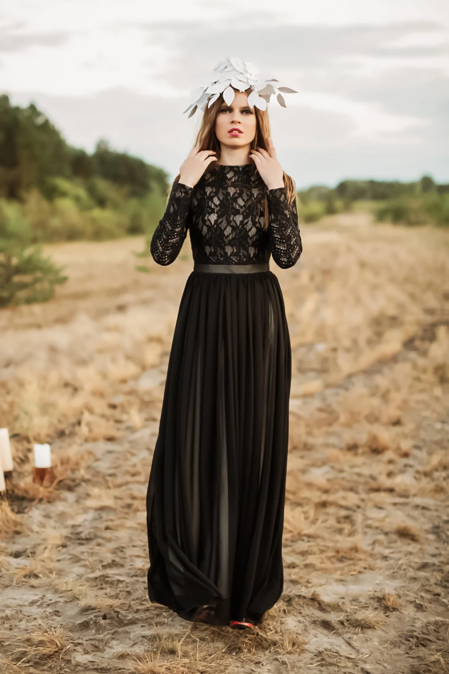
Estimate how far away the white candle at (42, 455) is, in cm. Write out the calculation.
Edge pixels: (42, 444), (42, 468)
Actual size ≈ 14.9 cm
Size in pixels = 468 - 444 = 24 px
Focal length ≈ 710 px
Depth = focal length × actual size / size in pixels = 710 × 14.9 / 24 = 440.8 cm
